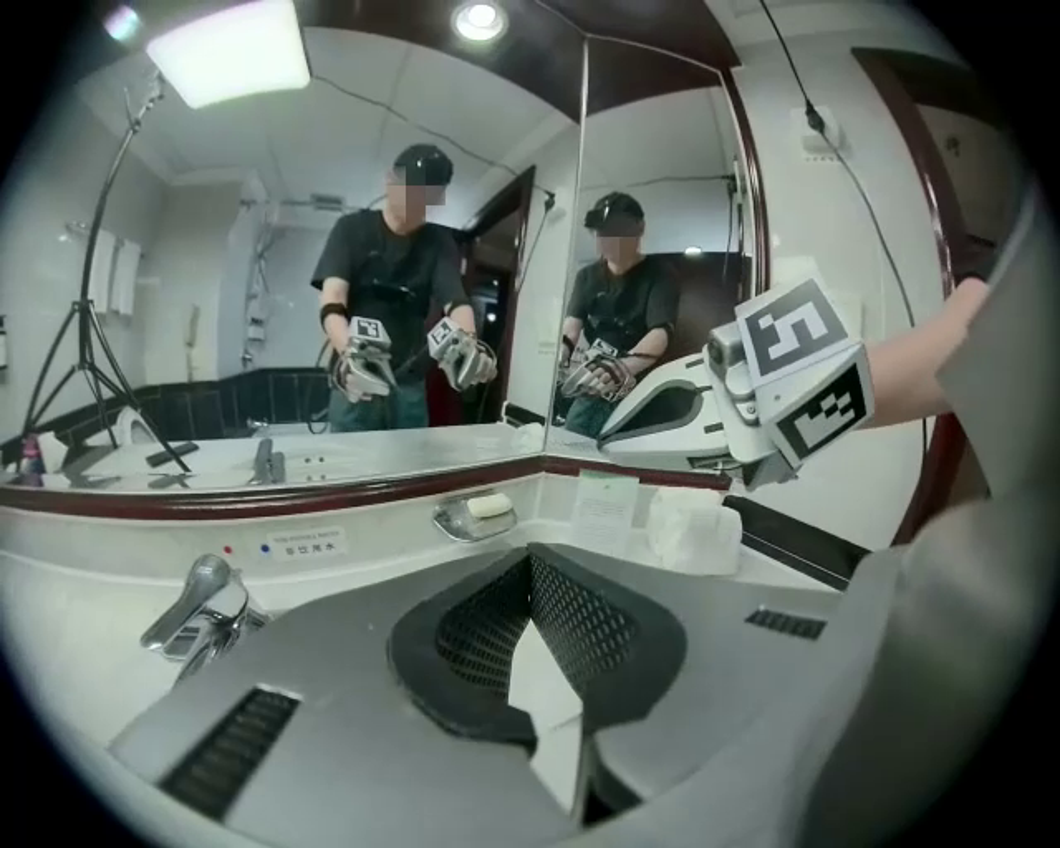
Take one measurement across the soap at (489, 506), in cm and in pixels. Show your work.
Physical size ≈ 6.1 cm
Opposite edges: (469, 509), (512, 503)
Size in pixels = sqrt((512 - 469)^2 + (509 - 503)^2) = 43 px
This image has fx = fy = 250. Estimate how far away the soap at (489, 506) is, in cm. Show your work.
Depth = focal length * physical size / size in pixels = 250 * 6.1 / 43 = 35.5 cm
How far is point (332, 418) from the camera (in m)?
0.775
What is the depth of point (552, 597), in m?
0.084
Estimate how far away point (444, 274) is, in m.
0.760
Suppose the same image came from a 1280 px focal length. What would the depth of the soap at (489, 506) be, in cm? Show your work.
Depth = focal length * physical size / size in pixels = 1280 * 6.1 / 43 = 181.6 cm
